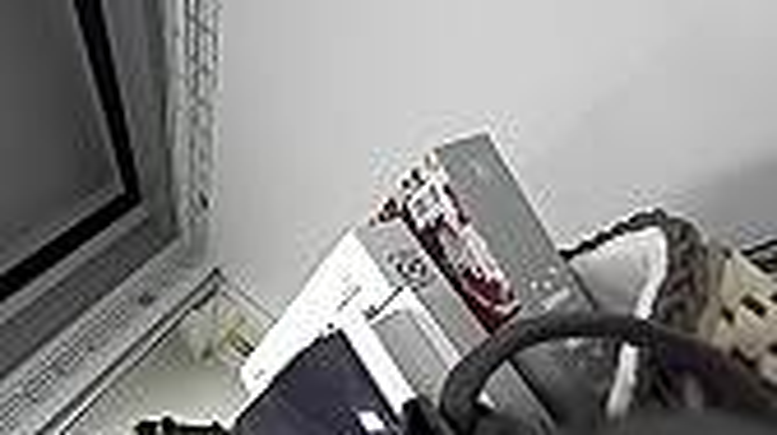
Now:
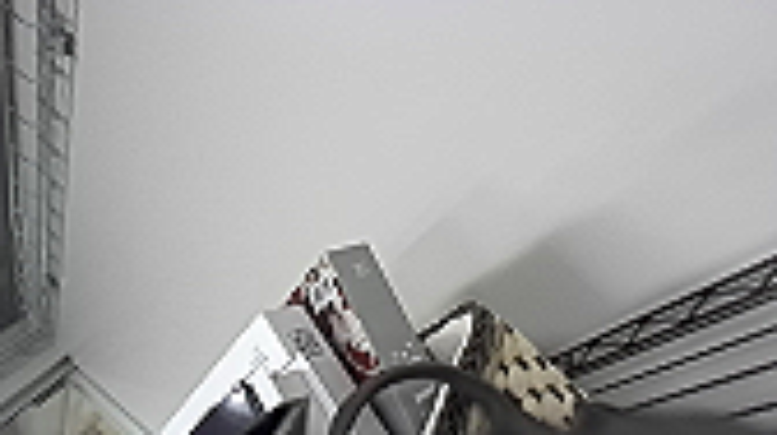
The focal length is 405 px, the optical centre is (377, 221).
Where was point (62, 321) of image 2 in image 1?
[211, 238]
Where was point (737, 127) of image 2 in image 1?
out of view
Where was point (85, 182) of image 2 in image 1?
[228, 98]
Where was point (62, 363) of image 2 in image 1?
[212, 275]
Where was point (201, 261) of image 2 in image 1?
[344, 168]
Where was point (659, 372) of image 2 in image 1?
out of view
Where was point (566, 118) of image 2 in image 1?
out of view
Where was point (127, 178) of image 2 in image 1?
[269, 87]
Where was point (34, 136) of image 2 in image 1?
[182, 54]
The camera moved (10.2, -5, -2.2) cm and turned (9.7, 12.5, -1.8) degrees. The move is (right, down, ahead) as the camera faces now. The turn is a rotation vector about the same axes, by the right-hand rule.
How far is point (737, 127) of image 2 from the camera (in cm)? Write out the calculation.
Same point in image 1: out of view, so can't triangulate
Depth: about 30.0 cm
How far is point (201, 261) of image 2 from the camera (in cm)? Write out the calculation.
Same point in image 1: (344, 168)
Lens distortion: small
Corrected for the turn = (344, 168) rotated by (-9.7, -12.5, 1.8) degrees = (253, 234)
Disparity in x = 253 - 201 = 52 px
Pixels from centre = 253 - 377 = -124 px
Depth = (focal length * move right - pixels from centre * move ahead) / disparity = (405 * 10.2 - (-124) * (-2.2)) / 52 = (4131 - 272.8) / 52 = 3858.2 / 52 = 74.2 cm
